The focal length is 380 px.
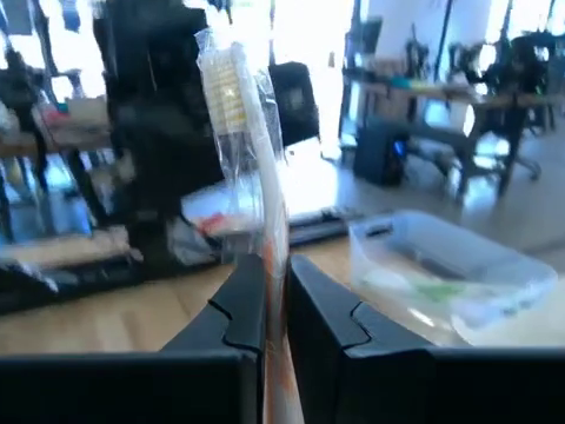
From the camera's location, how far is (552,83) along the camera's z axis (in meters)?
3.309

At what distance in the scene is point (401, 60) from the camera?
3.843 metres

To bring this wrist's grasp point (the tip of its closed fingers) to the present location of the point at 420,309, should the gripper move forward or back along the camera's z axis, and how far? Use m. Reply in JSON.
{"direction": "forward", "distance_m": 0.312}

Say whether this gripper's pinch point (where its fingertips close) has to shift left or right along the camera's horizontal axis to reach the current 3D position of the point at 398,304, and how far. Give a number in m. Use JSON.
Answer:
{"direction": "right", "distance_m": 0.131}

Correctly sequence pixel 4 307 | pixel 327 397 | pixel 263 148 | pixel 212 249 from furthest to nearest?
1. pixel 212 249
2. pixel 4 307
3. pixel 263 148
4. pixel 327 397

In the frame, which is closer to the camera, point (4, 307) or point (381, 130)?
point (4, 307)

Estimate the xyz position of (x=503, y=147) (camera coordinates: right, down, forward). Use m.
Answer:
(1.835, -0.538, 3.375)

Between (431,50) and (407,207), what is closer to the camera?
(407,207)

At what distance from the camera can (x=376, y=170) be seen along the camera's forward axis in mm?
3534

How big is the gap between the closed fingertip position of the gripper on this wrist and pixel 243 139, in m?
0.046

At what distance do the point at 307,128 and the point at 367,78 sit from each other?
13.040 feet

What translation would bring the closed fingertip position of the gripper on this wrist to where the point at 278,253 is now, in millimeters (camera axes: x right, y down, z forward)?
(-1, -5, 3)

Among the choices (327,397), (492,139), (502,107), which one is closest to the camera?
(327,397)

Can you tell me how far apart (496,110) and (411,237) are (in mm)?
3067

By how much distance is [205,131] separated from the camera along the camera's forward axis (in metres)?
0.241

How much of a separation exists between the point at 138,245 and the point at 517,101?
11.337 feet

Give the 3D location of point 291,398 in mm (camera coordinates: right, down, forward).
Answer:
(2, 49, 103)

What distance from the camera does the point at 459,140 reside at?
10.502ft

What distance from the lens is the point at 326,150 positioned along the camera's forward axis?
424.8 centimetres

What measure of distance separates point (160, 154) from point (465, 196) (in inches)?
137.59

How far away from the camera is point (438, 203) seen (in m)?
3.205

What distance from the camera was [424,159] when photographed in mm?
3621

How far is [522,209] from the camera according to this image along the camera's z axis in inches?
123.02

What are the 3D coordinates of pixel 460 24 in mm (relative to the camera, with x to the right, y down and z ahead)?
(1699, -1803, 3813)

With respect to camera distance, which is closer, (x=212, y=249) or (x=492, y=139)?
(x=212, y=249)

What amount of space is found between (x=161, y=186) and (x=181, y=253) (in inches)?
11.50

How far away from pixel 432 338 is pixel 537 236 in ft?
9.022
